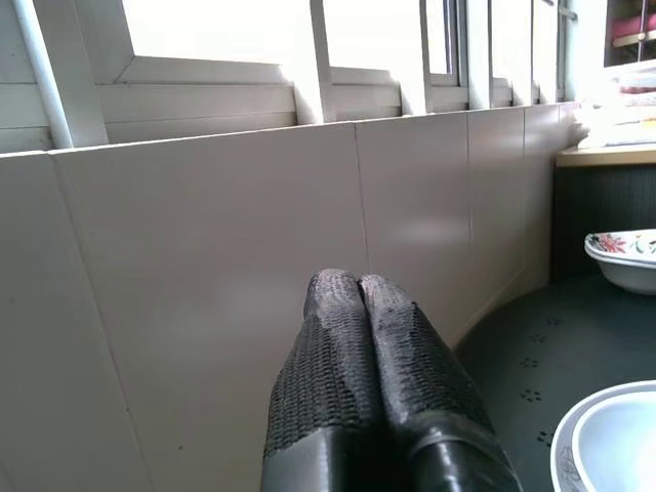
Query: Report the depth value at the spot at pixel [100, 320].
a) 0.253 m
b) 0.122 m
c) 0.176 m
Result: c)
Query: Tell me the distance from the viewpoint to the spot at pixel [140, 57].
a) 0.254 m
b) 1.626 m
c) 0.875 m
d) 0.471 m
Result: a)
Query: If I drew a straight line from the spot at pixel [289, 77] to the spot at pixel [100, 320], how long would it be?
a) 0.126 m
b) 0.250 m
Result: b)
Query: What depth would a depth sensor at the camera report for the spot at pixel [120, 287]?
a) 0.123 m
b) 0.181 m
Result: b)
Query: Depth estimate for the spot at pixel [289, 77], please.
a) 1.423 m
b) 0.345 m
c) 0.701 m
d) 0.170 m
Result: b)
